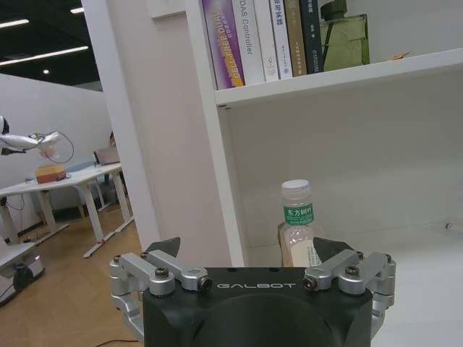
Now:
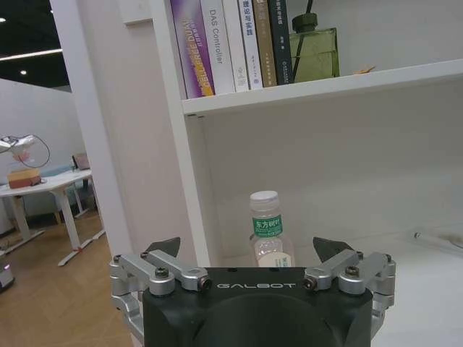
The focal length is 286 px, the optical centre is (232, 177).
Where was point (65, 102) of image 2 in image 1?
[88, 99]
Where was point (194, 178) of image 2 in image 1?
[226, 167]
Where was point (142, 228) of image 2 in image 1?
[170, 219]
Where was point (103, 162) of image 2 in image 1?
[133, 154]
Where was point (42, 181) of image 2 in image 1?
[67, 176]
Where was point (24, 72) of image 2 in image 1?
[46, 71]
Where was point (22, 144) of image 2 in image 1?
[48, 141]
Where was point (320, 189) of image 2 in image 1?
[346, 180]
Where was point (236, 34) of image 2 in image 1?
[266, 24]
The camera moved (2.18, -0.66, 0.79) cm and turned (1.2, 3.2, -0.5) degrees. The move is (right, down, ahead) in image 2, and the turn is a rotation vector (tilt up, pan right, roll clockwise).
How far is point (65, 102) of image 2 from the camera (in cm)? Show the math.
In image 1: (88, 99)
Lens distortion: small
Without the rotation = (88, 99) rotated by (-1.2, -3.2, 0.5) degrees = (69, 102)
Shift in x = 69 - 65 = 4 px, too small to triangulate
Depth by eye ≈ 456.0 cm
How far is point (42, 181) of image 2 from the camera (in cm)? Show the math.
In image 1: (67, 176)
Lens distortion: small
Without the rotation = (67, 176) rotated by (-1.2, -3.2, 0.5) degrees = (45, 180)
Shift in x = 45 - 42 = 3 px, too small to triangulate
Depth by eye ≈ 278.1 cm
